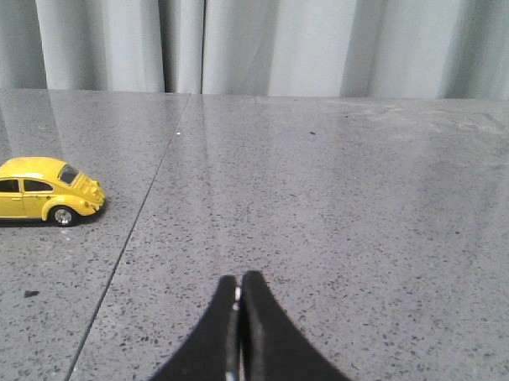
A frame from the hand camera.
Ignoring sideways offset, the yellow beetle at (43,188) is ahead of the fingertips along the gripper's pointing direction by 17 cm.
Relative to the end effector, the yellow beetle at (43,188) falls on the left.
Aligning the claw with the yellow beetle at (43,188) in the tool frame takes 14 cm left and 3 cm down.
